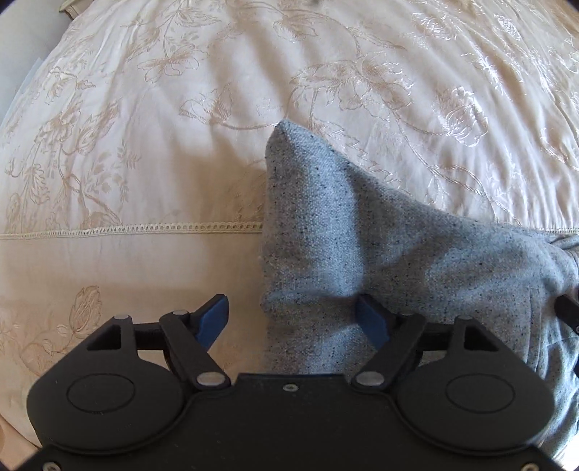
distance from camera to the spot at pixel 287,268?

About 125 mm

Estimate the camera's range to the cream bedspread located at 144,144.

About 176 mm

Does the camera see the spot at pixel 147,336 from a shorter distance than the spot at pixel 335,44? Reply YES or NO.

YES

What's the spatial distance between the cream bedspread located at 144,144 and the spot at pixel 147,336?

About 153 mm

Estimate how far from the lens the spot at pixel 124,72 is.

About 204 mm

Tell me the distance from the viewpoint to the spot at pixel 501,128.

About 148 mm

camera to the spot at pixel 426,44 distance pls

About 168 mm

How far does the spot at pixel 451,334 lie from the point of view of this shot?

About 75 mm

